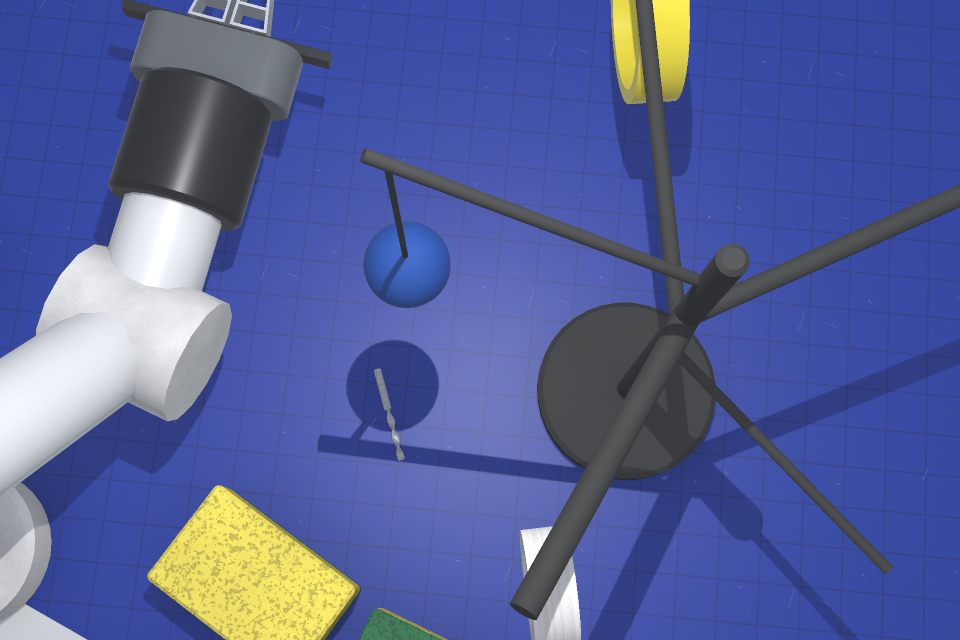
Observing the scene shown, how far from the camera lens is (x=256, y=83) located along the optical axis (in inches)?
25.49

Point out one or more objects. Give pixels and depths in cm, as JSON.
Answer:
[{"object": "ball", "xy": [410, 271], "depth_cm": 52.7}, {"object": "sponge", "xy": [251, 575], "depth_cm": 66.8}]

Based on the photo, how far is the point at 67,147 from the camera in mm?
761

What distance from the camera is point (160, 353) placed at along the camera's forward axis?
605 millimetres

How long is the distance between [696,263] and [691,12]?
0.559ft

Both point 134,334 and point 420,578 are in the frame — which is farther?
point 420,578

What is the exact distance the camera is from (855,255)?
0.750 meters

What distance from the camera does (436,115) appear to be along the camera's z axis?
76.8 centimetres

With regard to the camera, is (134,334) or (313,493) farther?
(313,493)

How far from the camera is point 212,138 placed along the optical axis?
62.8 cm

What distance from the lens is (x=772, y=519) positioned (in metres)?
0.714

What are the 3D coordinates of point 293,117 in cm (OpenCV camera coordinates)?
(-12.0, -13.0, 76.6)

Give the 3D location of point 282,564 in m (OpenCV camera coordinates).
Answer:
(-0.111, 0.137, 0.669)

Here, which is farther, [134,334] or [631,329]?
[631,329]

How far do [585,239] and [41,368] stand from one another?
0.937ft

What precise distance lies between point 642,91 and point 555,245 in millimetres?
171

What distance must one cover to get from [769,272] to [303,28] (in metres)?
0.394

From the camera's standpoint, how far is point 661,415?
0.713 meters
